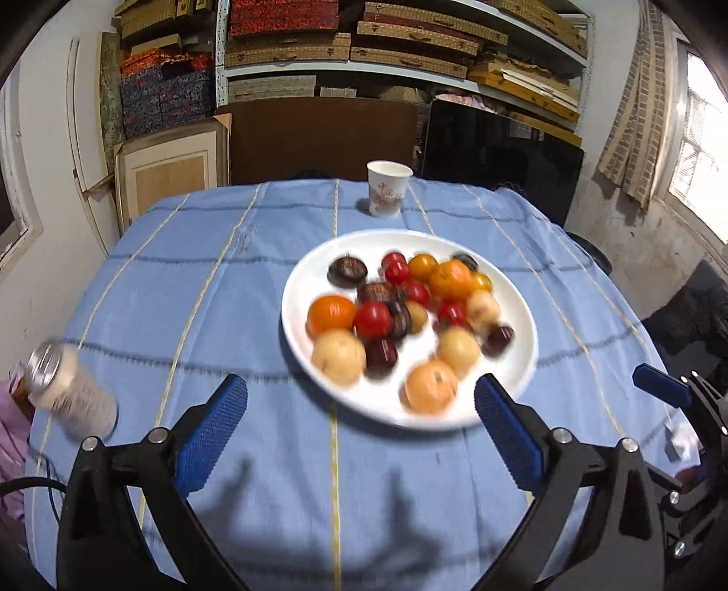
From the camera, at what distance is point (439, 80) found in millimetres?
944

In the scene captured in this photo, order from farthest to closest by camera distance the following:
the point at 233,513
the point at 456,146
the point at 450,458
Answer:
the point at 456,146 > the point at 450,458 > the point at 233,513

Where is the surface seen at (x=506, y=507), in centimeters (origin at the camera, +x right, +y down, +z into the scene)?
(11.7, 16.6, 15.4)

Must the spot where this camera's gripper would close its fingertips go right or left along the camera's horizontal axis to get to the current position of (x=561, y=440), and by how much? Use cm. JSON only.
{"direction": "right", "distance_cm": 6.1}

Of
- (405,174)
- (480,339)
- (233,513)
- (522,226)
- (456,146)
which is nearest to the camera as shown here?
(233,513)

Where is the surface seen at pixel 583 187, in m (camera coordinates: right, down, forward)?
(1.371, -0.688, 1.199)

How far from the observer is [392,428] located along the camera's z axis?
0.207 m

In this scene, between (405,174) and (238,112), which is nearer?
(405,174)

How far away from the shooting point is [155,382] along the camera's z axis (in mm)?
207

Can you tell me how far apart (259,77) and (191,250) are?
3.517ft

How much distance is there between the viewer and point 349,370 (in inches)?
7.97

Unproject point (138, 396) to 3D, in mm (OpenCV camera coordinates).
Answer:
(-210, 92, 192)

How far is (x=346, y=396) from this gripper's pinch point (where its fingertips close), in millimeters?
65

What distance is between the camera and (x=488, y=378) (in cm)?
10.1

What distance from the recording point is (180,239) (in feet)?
1.218

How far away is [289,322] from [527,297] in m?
0.313

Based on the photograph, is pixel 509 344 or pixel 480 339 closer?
pixel 509 344

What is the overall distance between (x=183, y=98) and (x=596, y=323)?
164.7 centimetres

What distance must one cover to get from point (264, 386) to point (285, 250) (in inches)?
7.92

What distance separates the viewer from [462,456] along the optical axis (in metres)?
0.190

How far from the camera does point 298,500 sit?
0.159 meters

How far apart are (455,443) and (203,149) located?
1313mm

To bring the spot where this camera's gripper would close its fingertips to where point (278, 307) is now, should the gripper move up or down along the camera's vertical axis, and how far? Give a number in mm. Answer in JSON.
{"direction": "up", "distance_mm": 27}

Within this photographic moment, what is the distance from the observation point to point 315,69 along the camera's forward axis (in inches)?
34.95

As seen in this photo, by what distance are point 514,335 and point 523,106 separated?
1.431 meters

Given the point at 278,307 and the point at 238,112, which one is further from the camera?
the point at 238,112

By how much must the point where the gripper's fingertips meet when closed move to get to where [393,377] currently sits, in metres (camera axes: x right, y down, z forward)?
(0.030, 0.032, 0.104)
